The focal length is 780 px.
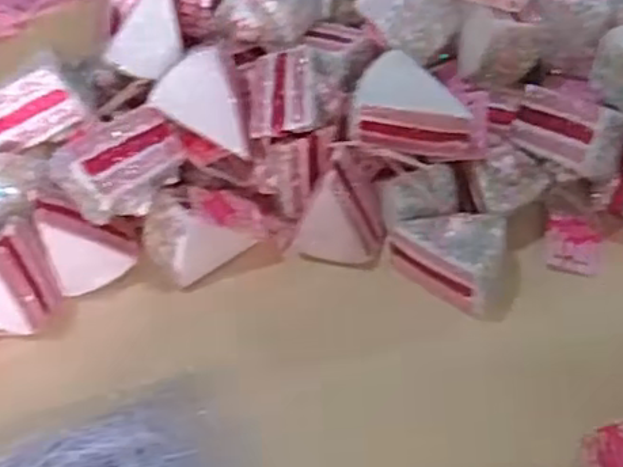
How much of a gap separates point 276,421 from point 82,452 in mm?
133

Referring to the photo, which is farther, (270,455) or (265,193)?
(265,193)

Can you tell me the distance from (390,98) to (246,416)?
258 mm

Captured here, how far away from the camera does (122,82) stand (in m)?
0.703

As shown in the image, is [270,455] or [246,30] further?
[246,30]

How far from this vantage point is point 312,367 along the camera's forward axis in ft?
1.979

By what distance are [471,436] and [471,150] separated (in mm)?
222

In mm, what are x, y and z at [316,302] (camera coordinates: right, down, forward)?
(5, 56, 637)

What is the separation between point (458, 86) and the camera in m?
0.666

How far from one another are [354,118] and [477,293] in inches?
6.37

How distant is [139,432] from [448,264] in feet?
0.823

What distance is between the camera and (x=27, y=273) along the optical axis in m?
0.617

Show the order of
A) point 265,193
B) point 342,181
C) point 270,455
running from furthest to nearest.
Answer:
1. point 265,193
2. point 342,181
3. point 270,455

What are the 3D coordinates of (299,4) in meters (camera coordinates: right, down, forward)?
(-0.009, -0.191, 0.677)

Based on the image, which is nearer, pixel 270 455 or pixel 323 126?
pixel 270 455

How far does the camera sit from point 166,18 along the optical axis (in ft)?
2.221

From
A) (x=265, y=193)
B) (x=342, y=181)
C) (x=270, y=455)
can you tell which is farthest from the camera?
(x=265, y=193)

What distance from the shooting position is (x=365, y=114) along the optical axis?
0.592m

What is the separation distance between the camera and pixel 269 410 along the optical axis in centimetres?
57.6

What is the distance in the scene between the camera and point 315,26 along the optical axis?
71.2 centimetres

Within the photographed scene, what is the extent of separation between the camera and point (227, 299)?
2.117 feet

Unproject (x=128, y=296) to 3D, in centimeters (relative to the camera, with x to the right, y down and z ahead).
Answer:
(-14.8, 5.3, 65.2)

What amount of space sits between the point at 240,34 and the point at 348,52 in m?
0.090
